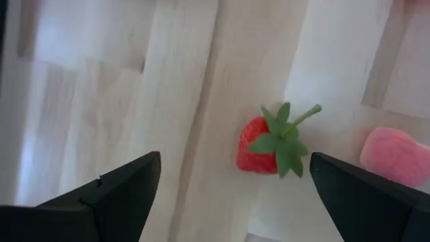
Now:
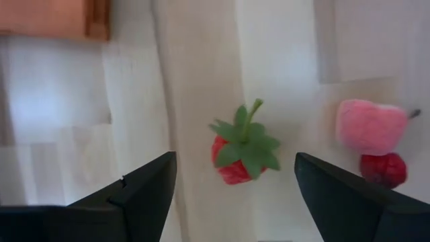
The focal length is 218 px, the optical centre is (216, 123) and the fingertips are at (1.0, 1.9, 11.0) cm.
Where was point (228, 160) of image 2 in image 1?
[260, 148]
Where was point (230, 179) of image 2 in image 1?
[252, 167]
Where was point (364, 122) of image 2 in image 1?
[399, 152]
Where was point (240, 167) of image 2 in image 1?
[271, 159]
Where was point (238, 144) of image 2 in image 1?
[276, 137]
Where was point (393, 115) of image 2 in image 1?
[427, 155]
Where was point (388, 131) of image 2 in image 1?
[418, 168]
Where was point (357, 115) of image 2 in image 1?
[393, 145]
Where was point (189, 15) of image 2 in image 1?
out of view
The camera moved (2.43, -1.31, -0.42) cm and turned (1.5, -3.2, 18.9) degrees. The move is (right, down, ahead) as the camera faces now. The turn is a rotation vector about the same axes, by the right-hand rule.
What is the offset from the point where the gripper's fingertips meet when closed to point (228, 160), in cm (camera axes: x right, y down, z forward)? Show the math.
In image 1: (260, 148)
Lens distortion: small
Without the rotation = (260, 148) rotated by (-1.5, 3.2, -18.9) degrees = (280, 136)
Shift in x = 280 - 228 = 52 px
Pixels from centre = 280 - 216 = 64 px
Depth = (focal length · move right - pixels from centre · move ahead) / shift = (218 · 2.43 - 64 · (-0.42)) / 52 = (529.74 - (-26.88)) / 52 = 556.62 / 52 = 10.7 cm
Right of the camera = (x - centre x) · depth / focal length = (228 - 216) · 10.7 / 218 = 0.6 cm
Down from the camera = (y - centre y) · depth / focal length = (160 - 123) · 10.7 / 218 = 1.8 cm
Offset = (right, down, depth) - fingertips = (0.6, 1.8, 10.7) - (1.0, 1.9, 11.0) = (-0.4, -0.1, -0.3) cm
Is that point where the fingertips would close? yes
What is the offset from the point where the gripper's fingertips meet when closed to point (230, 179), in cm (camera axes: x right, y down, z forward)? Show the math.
In image 1: (252, 167)
Lens distortion: small
Without the rotation = (252, 167) rotated by (-1.5, 3.2, -18.9) degrees = (278, 157)
Shift in x = 278 - 230 = 48 px
Pixels from centre = 278 - 216 = 62 px
Depth = (focal length · move right - pixels from centre · move ahead) / shift = (218 · 2.43 - 62 · (-0.42)) / 48 = (529.74 - (-26.04)) / 48 = 555.78 / 48 = 11.6 cm
Right of the camera = (x - centre x) · depth / focal length = (230 - 216) · 11.6 / 218 = 0.7 cm
Down from the camera = (y - centre y) · depth / focal length = (179 - 123) · 11.6 / 218 = 3.0 cm
Offset = (right, down, depth) - fingertips = (0.7, 3.0, 11.6) - (1.0, 1.9, 11.0) = (-0.3, 1.1, 0.6) cm
Is that point where the fingertips would close? maybe
